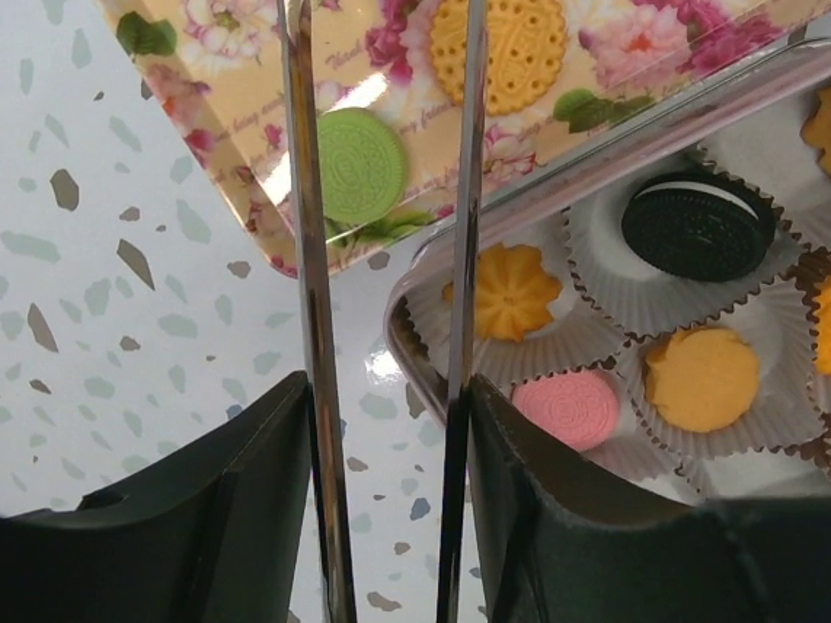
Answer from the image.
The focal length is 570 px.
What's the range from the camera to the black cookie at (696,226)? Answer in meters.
0.184

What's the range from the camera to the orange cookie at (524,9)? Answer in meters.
0.188

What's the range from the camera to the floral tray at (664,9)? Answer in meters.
0.191

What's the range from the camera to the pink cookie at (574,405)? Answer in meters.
0.237

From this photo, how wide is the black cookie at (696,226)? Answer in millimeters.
46

